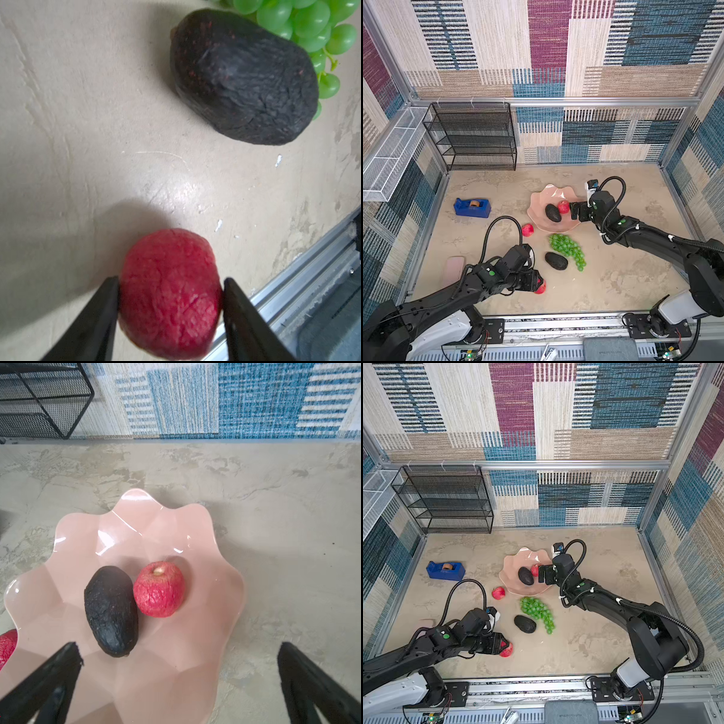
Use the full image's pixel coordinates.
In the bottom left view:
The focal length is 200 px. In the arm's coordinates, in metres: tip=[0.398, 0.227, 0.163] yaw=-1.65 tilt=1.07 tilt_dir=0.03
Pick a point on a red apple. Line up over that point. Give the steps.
Red apple: at (159, 589)
Where the gripper would land: (198, 670)
Gap right in the picture ≈ -0.034 m
Gap up in the picture ≈ 0.065 m
Picture right, in the arm's axes = (cos(yaw), sin(yaw)) = (cos(-1.65), sin(-1.65)) = (-0.079, -0.997)
Picture up, in the arm's axes = (-sin(yaw), cos(yaw)) = (0.997, -0.079)
Move = gap right * picture right + gap up * picture up = -0.034 * (-0.079, -0.997) + 0.065 * (0.997, -0.079) = (0.067, 0.029) m
Goal = tip + move = (0.398, 0.227) + (0.067, 0.029) = (0.465, 0.256) m
Length of the move = sqrt(0.067^2 + 0.029^2) = 0.073 m
Already lined up (within 0.02 m)? 0.073 >= 0.02, so no
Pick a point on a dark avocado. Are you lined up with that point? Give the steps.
Dark avocado: at (110, 610)
Where the gripper would land: (198, 670)
Gap right in the picture ≈ -0.083 m
Gap up in the picture ≈ 0.050 m
Picture right, in the arm's axes = (cos(yaw), sin(yaw)) = (cos(-1.65), sin(-1.65)) = (-0.079, -0.997)
Picture up, in the arm's axes = (-sin(yaw), cos(yaw)) = (0.997, -0.079)
Move = gap right * picture right + gap up * picture up = -0.083 * (-0.079, -0.997) + 0.050 * (0.997, -0.079) = (0.056, 0.079) m
Goal = tip + move = (0.398, 0.227) + (0.056, 0.079) = (0.454, 0.306) m
Length of the move = sqrt(0.056^2 + 0.079^2) = 0.097 m
Lined up (within 0.02 m)? 0.097 >= 0.02, so no
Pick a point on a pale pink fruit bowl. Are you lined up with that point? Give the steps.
Pale pink fruit bowl: at (143, 526)
Where the gripper would land: (198, 670)
Gap right in the picture ≈ -0.066 m
Gap up in the picture ≈ 0.159 m
Picture right, in the arm's axes = (cos(yaw), sin(yaw)) = (cos(-1.65), sin(-1.65)) = (-0.079, -0.997)
Picture up, in the arm's axes = (-sin(yaw), cos(yaw)) = (0.997, -0.079)
Move = gap right * picture right + gap up * picture up = -0.066 * (-0.079, -0.997) + 0.159 * (0.997, -0.079) = (0.164, 0.053) m
Goal = tip + move = (0.398, 0.227) + (0.164, 0.053) = (0.562, 0.280) m
Length of the move = sqrt(0.164^2 + 0.053^2) = 0.172 m
Lined up (within 0.02 m)? 0.172 >= 0.02, so no
